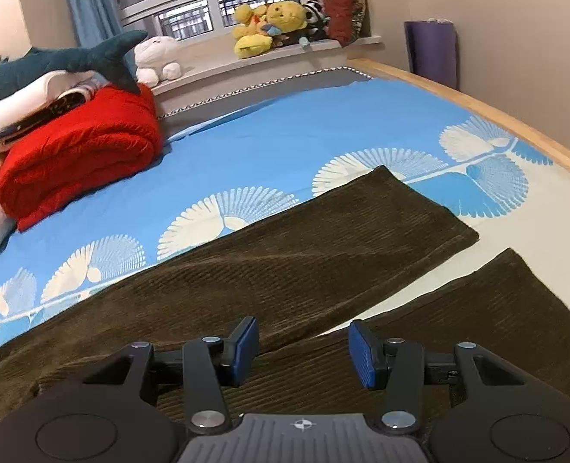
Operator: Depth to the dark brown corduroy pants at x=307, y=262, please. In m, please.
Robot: approx. 0.445 metres
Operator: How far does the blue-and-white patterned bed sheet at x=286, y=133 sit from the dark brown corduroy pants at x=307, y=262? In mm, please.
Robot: approx. 496 millimetres
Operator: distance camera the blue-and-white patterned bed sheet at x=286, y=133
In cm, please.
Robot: approx. 83.5 centimetres
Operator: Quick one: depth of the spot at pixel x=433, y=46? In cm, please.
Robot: approx. 104.1 centimetres
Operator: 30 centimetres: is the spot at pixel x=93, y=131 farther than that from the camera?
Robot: yes
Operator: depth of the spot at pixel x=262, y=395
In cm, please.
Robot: approx. 31.5 centimetres
